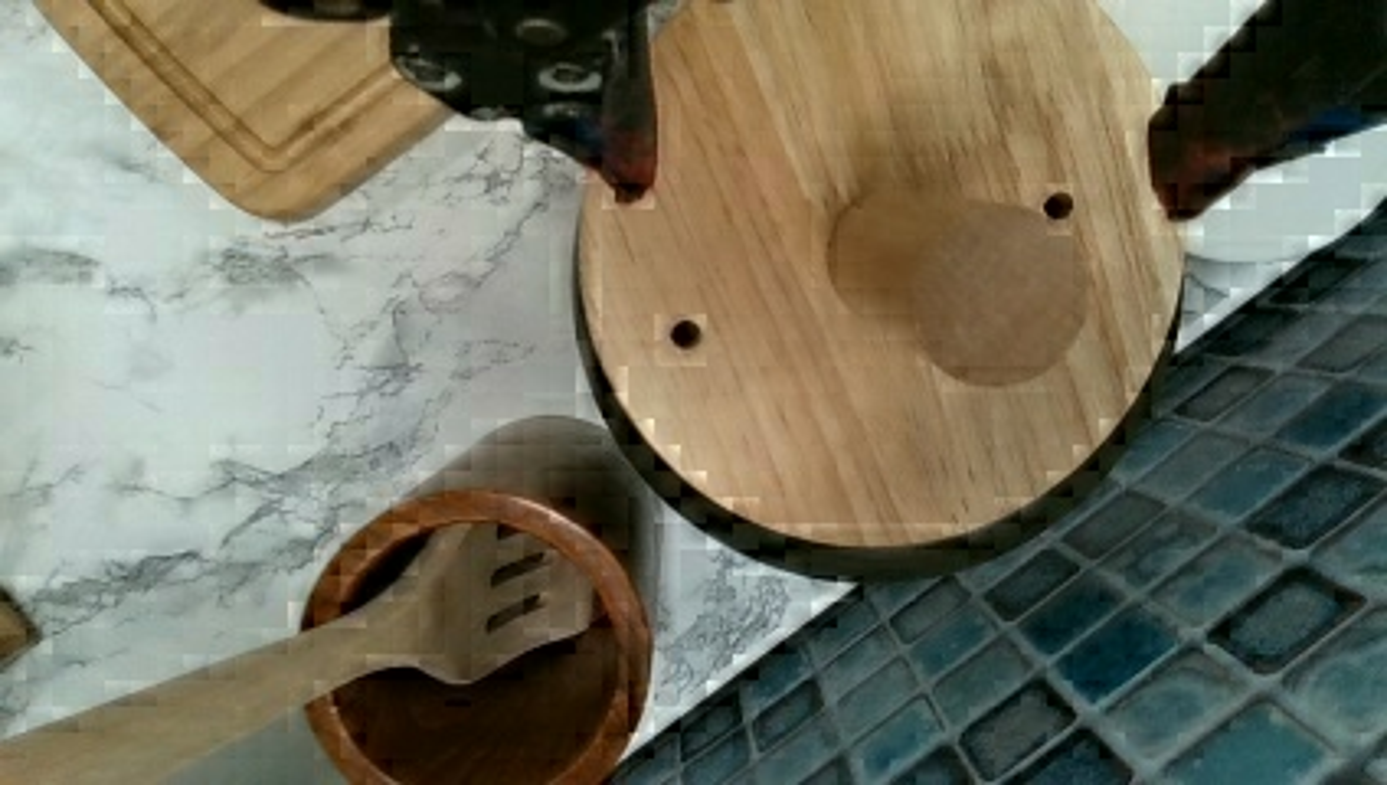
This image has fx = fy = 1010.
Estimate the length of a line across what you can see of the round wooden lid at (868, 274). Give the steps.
Actual span ~ 14.3 cm
Edge pixels: (580, 274), (1179, 274)
Apparent span = 1179 - 580 = 599 px
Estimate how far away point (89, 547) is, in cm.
39.9
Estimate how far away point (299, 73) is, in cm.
36.5
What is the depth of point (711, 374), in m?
0.238
